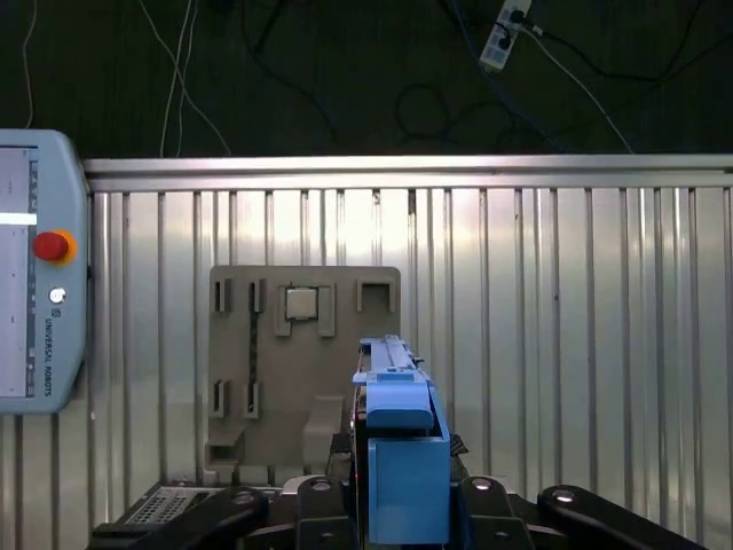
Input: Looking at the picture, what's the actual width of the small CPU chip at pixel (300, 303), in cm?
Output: approx. 3.3 cm
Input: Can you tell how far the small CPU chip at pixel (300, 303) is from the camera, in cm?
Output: approx. 48.7 cm
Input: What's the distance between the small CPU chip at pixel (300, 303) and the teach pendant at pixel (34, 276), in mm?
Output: approx. 278 mm
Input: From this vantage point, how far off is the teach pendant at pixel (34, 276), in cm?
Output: approx. 47.0 cm
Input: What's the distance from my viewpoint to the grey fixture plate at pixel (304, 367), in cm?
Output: approx. 49.4 cm
